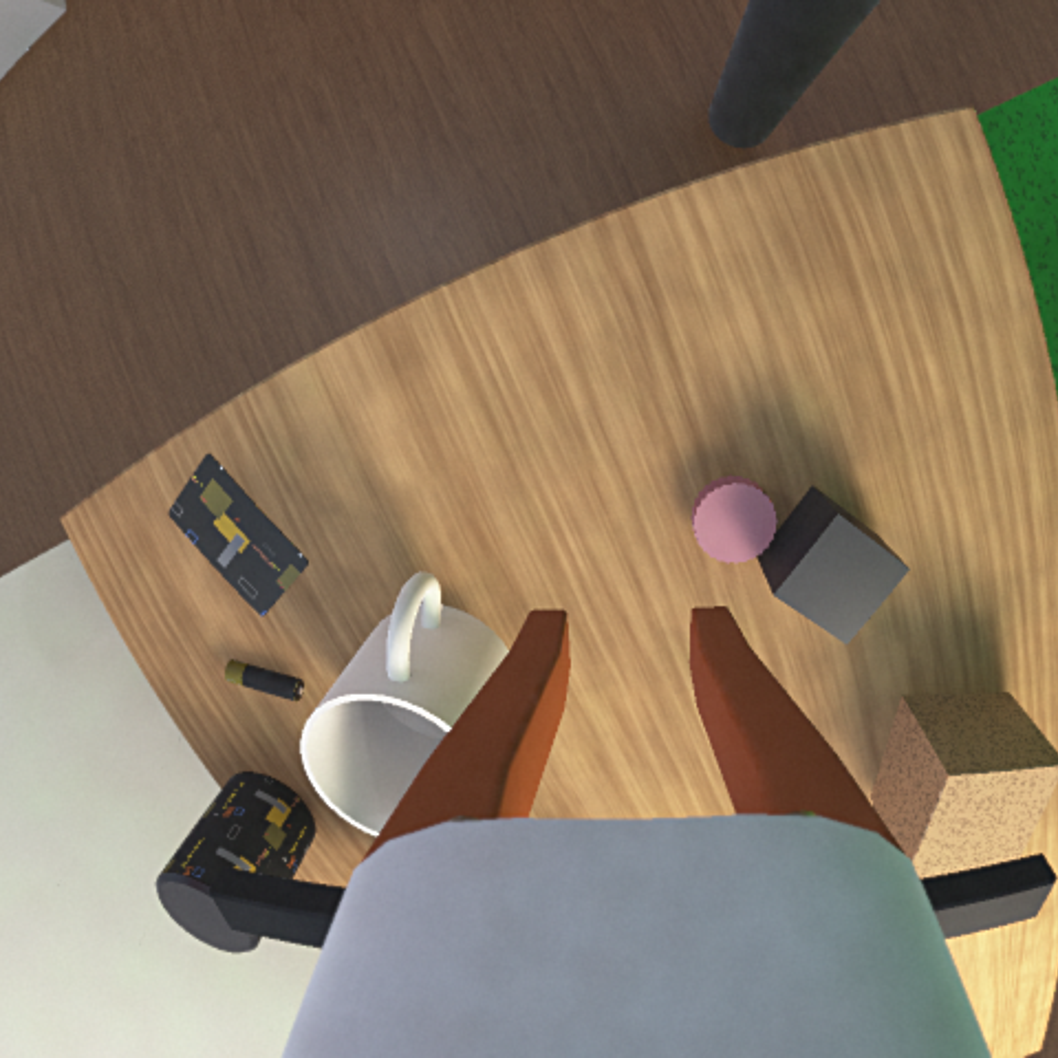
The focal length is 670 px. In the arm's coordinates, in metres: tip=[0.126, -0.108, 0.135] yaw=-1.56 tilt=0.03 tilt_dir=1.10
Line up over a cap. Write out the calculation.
Cap: at (732, 519)
Where the gripper would land: (635, 458)
Offset right in the image ~ 0.045 m
Offset up in the image ~ -0.026 m
Image right, in the arm's axes = (cos(yaw), sin(yaw)) = (cos(-1.56), sin(-1.56)) = (0.011, -1.000)
Image up, in the arm's axes = (-sin(yaw), cos(yaw)) = (1.000, 0.011)
Move = offset right * image right + offset up * image up = 0.045 * (0.011, -1.000) + (-0.026) * (1.000, 0.011) = (-0.026, -0.045) m
Goal = tip + move = (0.126, -0.108) + (-0.026, -0.045) = (0.100, -0.153) m
Distance to move = sqrt((-0.026)**2 + (-0.045)**2) = 0.052 m
Lined up to begin with (within 0.02 m)? 0.052 >= 0.02, so no
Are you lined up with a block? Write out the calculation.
Block: at (829, 565)
Where the gripper would land: (635, 458)
Offset right in the image ~ 0.084 m
Offset up in the image ~ -0.037 m
Image right, in the arm's axes = (cos(yaw), sin(yaw)) = (cos(-1.56), sin(-1.56)) = (0.011, -1.000)
Image up, in the arm's axes = (-sin(yaw), cos(yaw)) = (1.000, 0.011)
Move = offset right * image right + offset up * image up = 0.084 * (0.011, -1.000) + (-0.037) * (1.000, 0.011) = (-0.036, -0.084) m
Goal = tip + move = (0.126, -0.108) + (-0.036, -0.084) = (0.090, -0.192) m
Distance to move = sqrt((-0.036)**2 + (-0.084)**2) = 0.091 m
Lined up (within 0.02 m)? 0.091 >= 0.02, so no
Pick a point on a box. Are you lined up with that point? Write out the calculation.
Box: at (964, 781)
Where the gripper would land: (635, 458)
Offset right in the image ~ 0.163 m
Offset up in the image ~ -0.144 m
Image right, in the arm's axes = (cos(yaw), sin(yaw)) = (cos(-1.56), sin(-1.56)) = (0.011, -1.000)
Image up, in the arm's axes = (-sin(yaw), cos(yaw)) = (1.000, 0.011)
Move = offset right * image right + offset up * image up = 0.163 * (0.011, -1.000) + (-0.144) * (1.000, 0.011) = (-0.142, -0.165) m
Goal = tip + move = (0.126, -0.108) + (-0.142, -0.165) = (-0.016, -0.273) m
Distance to move = sqrt((-0.142)**2 + (-0.165)**2) = 0.218 m
Lined up (within 0.02 m)? 0.218 >= 0.02, so no
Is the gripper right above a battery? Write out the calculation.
Battery: at (265, 679)
Where the gripper would land: (635, 458)
Offset right in the image ~ -0.219 m
Offset up in the image ~ -0.124 m
Image right, in the arm's axes = (cos(yaw), sin(yaw)) = (cos(-1.56), sin(-1.56)) = (0.011, -1.000)
Image up, in the arm's axes = (-sin(yaw), cos(yaw)) = (1.000, 0.011)
Move = offset right * image right + offset up * image up = -0.219 * (0.011, -1.000) + (-0.124) * (1.000, 0.011) = (-0.126, 0.218) m
Goal = tip + move = (0.126, -0.108) + (-0.126, 0.218) = (0.000, 0.110) m
Distance to move = sqrt((-0.126)**2 + 0.218**2) = 0.252 m
Lined up (within 0.02 m)? 0.252 >= 0.02, so no
